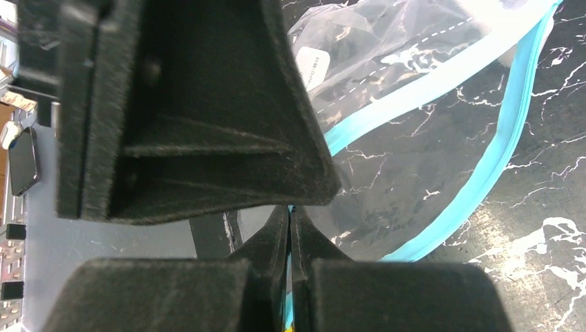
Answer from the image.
> which one is more distant the spot at (50, 272) or the spot at (355, 257)
spot at (50, 272)
> I want the one farther from the camera, the spot at (157, 212) or the spot at (448, 157).
spot at (448, 157)
> how far away is the spot at (564, 136) from the camera in this shot
[cm] Roughly is fine.
25
> What's the z-distance of the spot at (195, 115) from the camera, in cm? Roughly is fine.
8
> Not the pixel distance, the real one: how far is the spot at (564, 136) from the spot at (355, 257), in cm? Roughly is fine.
21
> How far is the spot at (269, 193) from where the picture was taken, in cm? Roughly is fine.
10
